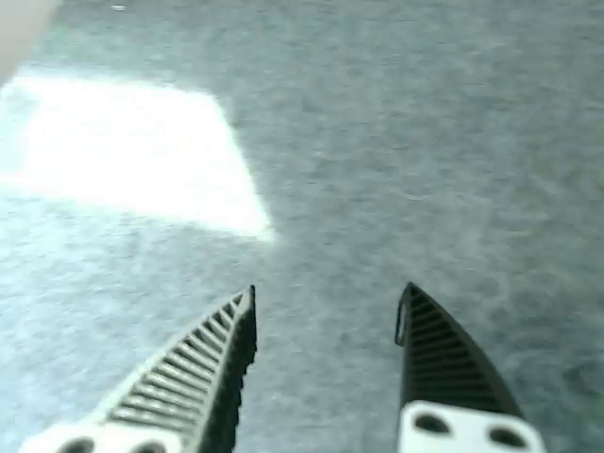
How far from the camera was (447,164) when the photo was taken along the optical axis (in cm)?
28.9

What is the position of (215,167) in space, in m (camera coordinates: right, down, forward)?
(-0.063, -0.046, 0.310)

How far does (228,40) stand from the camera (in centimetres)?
38.5

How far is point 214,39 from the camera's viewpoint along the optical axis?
38.7 cm

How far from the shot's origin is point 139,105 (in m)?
0.361

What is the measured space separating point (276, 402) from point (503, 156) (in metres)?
0.214

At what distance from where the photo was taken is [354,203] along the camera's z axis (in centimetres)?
27.9

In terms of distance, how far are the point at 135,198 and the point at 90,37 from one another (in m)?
0.214

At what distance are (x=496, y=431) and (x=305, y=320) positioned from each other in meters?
0.181

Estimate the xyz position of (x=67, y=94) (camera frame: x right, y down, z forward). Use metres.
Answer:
(-0.210, -0.122, 0.383)

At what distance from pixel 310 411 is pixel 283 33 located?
316 millimetres

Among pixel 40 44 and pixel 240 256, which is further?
pixel 40 44

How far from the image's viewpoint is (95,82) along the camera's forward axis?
385 millimetres

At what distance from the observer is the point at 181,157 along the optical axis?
32.2 centimetres

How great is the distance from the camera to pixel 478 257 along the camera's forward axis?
0.817 feet

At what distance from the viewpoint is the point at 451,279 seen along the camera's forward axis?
244 mm

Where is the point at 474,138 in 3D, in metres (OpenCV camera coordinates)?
(0.120, -0.065, 0.299)

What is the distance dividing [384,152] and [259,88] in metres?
0.121

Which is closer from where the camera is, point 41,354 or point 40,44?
point 41,354
